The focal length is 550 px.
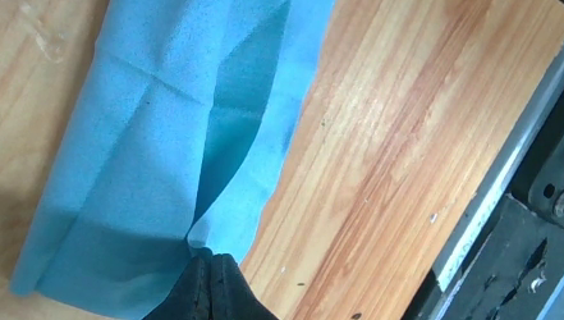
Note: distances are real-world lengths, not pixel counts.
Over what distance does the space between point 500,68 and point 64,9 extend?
167 millimetres

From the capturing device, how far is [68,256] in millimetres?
127

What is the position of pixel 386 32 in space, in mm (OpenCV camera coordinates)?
(31, -39, 176)

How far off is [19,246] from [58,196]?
0.69 inches

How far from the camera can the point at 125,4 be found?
0.115m

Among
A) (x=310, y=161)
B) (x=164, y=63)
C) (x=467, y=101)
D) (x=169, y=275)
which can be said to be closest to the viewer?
(x=164, y=63)

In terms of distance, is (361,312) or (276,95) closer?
(276,95)

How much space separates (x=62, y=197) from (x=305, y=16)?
0.078 metres

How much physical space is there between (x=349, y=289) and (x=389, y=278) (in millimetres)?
22

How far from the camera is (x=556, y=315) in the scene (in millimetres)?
354

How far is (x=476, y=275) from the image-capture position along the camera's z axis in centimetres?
27.6

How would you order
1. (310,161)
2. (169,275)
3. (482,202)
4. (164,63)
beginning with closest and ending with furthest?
(164,63) → (169,275) → (310,161) → (482,202)

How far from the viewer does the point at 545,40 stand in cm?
23.3

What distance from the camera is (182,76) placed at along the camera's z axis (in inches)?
4.78

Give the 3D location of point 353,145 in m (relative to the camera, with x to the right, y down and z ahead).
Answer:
(0.023, -0.005, 0.186)

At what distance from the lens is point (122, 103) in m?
0.120

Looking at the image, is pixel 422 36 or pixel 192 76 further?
pixel 422 36

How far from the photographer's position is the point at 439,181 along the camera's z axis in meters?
0.225

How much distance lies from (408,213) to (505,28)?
0.248ft

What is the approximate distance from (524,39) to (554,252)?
0.460ft

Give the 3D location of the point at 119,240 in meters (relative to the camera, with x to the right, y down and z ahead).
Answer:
(-0.039, 0.019, 0.129)

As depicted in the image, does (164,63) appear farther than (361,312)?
No

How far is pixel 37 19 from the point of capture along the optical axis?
0.111 meters
